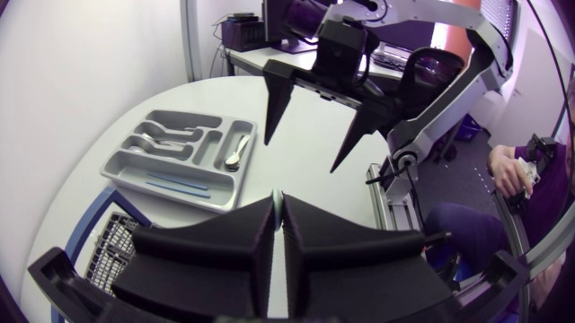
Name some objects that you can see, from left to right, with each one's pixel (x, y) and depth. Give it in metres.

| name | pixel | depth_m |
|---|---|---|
| gray cutlery tray | [208, 140] | 0.496 |
| metal spoon | [232, 163] | 0.457 |
| computer monitor | [274, 12] | 0.967 |
| computer keyboard | [380, 60] | 1.265 |
| computer monitor | [411, 36] | 1.312 |
| black office chair | [429, 72] | 1.308 |

